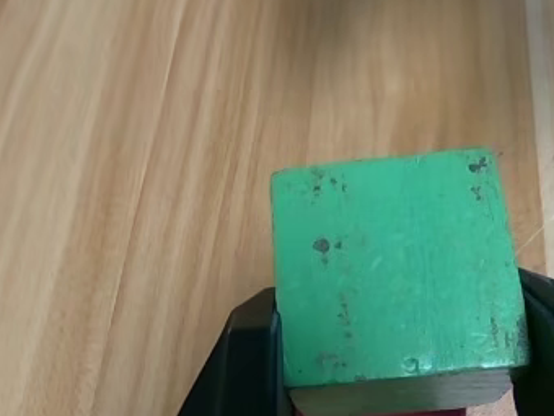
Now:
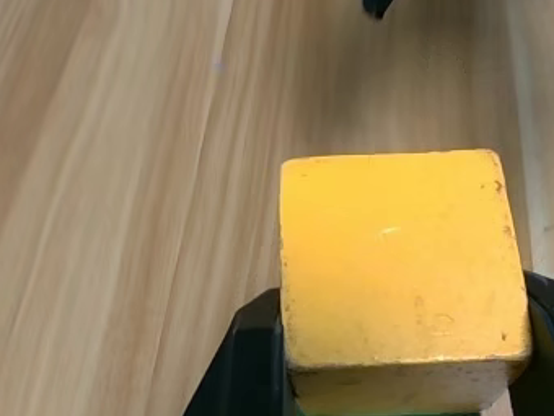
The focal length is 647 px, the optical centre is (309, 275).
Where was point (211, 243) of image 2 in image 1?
[180, 169]
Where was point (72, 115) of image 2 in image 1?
[26, 25]
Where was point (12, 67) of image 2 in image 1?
out of view
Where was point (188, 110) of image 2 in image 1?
[156, 21]
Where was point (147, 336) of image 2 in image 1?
[107, 271]
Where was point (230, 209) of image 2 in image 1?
[202, 131]
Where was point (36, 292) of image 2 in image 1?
out of view
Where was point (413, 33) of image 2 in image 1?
out of view
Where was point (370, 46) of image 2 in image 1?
out of view
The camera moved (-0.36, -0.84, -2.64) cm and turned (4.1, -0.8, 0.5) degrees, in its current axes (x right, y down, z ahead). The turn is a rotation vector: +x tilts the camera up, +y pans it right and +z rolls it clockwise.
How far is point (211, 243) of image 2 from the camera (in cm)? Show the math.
In image 1: (180, 169)
Lens distortion: small
Without the rotation = (180, 169) rotated by (-4.1, 0.8, -0.5) degrees = (190, 217)
Shift in y = 217 - 243 = -26 px
Pixels from centre = 217 - 275 = -58 px
Depth = (focal length * move down - pixels from centre * move ahead) / shift = (647 * (-0.84) - (-58) * (-2.64)) / (-26) = (-543.48 - 153.12) / (-26) = -696.6 / (-26) = 26.8 cm
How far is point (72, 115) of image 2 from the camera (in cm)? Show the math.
In image 1: (26, 25)
Lens distortion: small
Without the rotation = (26, 25) rotated by (-4.1, 0.8, -0.5) degrees = (41, 80)
Shift in y = 80 - 115 = -35 px
Pixels from centre = 80 - 275 = -195 px
Depth = (focal length * move down - pixels from centre * move ahead) / shift = (647 * (-0.84) - (-195) * (-2.64)) / (-35) = (-543.48 - 514.8) / (-35) = -1058.28 / (-35) = 30.2 cm
